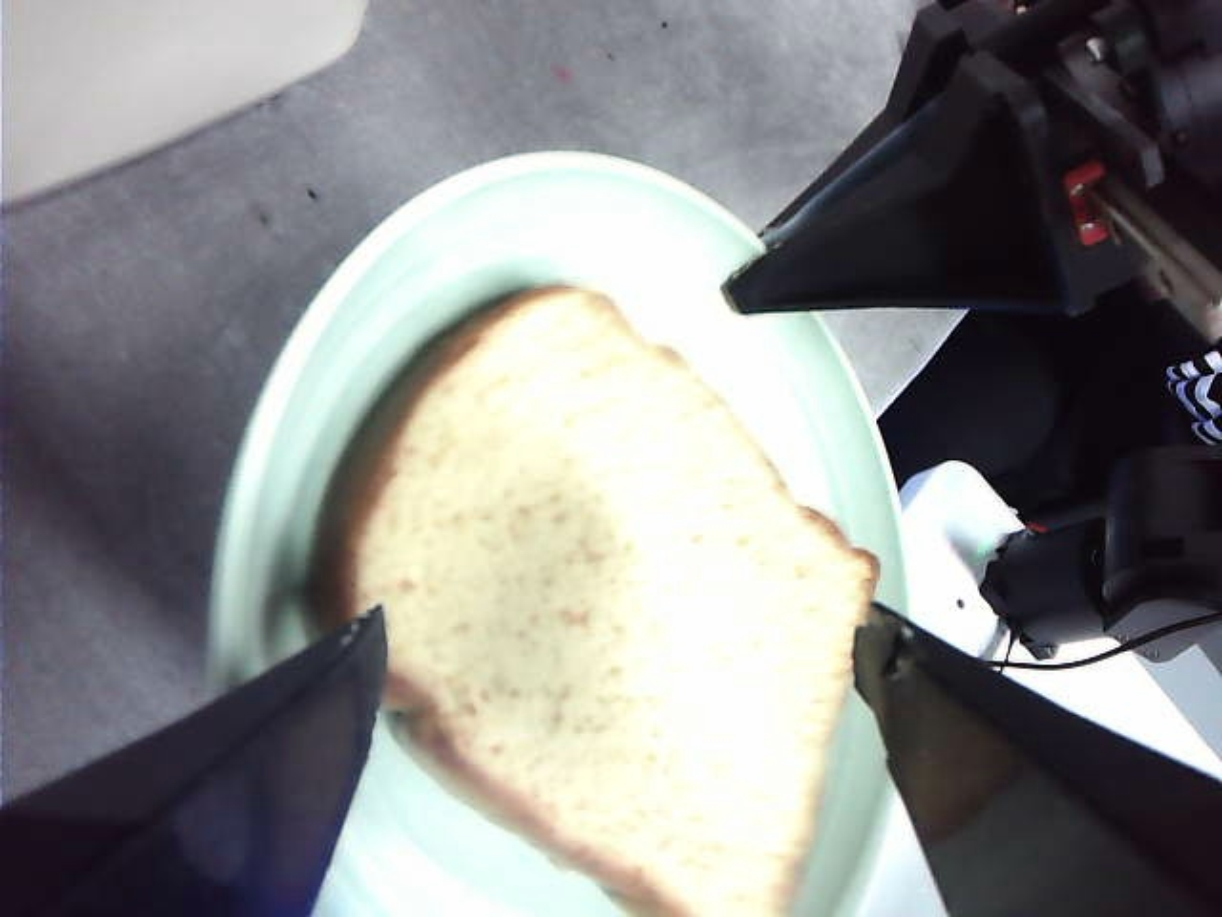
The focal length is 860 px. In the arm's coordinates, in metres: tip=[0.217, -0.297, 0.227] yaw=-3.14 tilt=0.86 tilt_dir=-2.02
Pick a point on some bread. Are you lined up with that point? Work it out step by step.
Bread: at (592, 612)
Going straight down, the gripper lands at: (548, 666)
Gap right in the image ≈ 0.008 m
Gap up in the image ≈ 0.010 m
Image right, in the arm's axes = (cos(yaw), sin(yaw)) = (cos(-3.14), sin(-3.14)) = (-1.000, -0.002)
Image up, in the arm's axes = (-sin(yaw), cos(yaw)) = (0.002, -1.000)
Move = gap right × image right + gap up × image up = 0.008 × (-1.000, -0.002) + 0.010 × (0.002, -1.000) = (-0.008, -0.010) m
New position = tip + move = (0.217, -0.297) + (-0.008, -0.010) = (0.209, -0.307) m
Length of the move = √((-0.008)² + (-0.010)²) = 0.013 m
Lined up (within 0.02 m)? 0.013 < 0.02, so yes
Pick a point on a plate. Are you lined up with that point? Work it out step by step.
Plate: at (287, 440)
Going straight down, the gripper lands at: (548, 666)
Gap right in the image ≈ -0.050 m
Gap up in the image ≈ 0.031 m
Image right, in the arm's axes = (cos(yaw), sin(yaw)) = (cos(-3.14), sin(-3.14)) = (-1.000, -0.002)
Image up, in the arm's axes = (-sin(yaw), cos(yaw)) = (0.002, -1.000)
Move = gap right × image right + gap up × image up = -0.050 × (-1.000, -0.002) + 0.031 × (0.002, -1.000) = (0.050, -0.031) m
New position = tip + move = (0.217, -0.297) + (0.050, -0.031) = (0.267, -0.328) m
Length of the move = √(0.050² + (-0.031)²) = 0.059 m
Lined up (within 0.02 m)? 0.059 ≥ 0.02, so no
